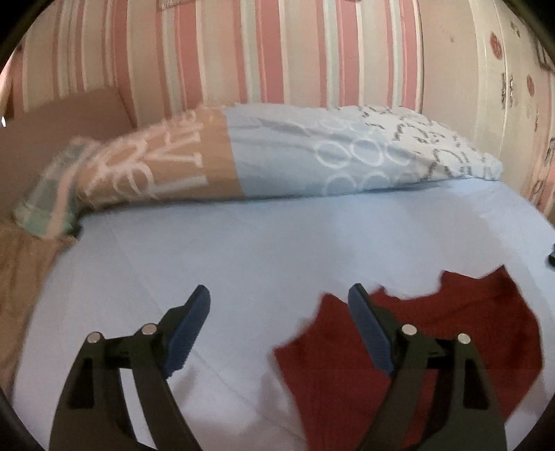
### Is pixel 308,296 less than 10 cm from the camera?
no

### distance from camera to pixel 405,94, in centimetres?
I'd estimate 117.5 cm.

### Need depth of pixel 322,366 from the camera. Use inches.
I'd say 8.0 in.

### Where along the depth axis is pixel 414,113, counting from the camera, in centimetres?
Estimated at 103.0 cm.

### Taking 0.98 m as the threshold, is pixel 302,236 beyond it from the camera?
no

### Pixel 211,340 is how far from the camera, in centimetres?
Looks like 24.2 cm.

